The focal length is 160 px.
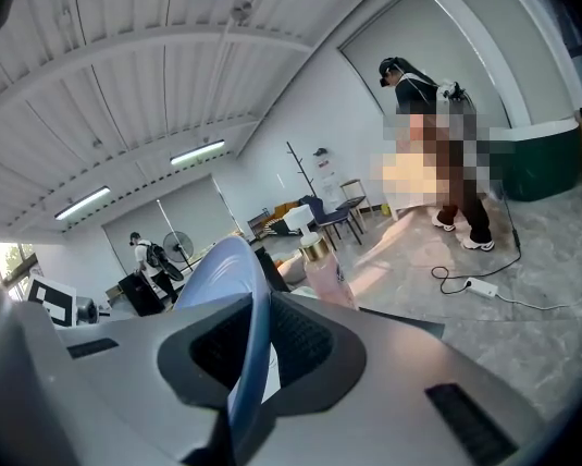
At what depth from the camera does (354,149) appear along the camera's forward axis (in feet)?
7.72

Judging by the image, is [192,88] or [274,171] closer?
[192,88]

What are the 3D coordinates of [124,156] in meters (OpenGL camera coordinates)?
(-2.653, 1.175, -1.661)

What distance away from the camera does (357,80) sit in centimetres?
170.3

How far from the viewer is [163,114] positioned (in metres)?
1.57

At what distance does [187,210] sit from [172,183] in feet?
2.76

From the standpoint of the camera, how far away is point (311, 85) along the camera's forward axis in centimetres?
212.5

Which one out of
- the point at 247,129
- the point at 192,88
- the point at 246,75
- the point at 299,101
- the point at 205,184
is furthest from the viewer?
the point at 205,184

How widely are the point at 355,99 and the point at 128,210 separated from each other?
5.27 m

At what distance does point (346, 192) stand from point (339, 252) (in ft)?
3.46

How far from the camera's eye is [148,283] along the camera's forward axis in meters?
2.67

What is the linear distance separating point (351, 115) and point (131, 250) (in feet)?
17.99

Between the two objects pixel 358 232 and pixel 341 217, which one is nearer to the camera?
pixel 341 217

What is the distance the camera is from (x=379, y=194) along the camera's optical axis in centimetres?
247.8

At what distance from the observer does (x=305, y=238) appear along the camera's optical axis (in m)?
0.22

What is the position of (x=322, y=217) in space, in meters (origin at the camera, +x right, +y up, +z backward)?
(0.436, 0.213, -2.255)

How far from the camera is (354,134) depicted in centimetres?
222.0

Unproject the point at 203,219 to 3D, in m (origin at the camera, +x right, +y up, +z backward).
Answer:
(-2.272, 0.324, -3.918)

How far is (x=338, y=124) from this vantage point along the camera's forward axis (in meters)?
2.28

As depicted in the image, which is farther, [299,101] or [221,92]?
[299,101]

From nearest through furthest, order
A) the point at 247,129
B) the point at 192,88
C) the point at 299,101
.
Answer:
the point at 192,88 → the point at 299,101 → the point at 247,129

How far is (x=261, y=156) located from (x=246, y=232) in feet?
6.88

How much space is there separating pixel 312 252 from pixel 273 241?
3790 millimetres
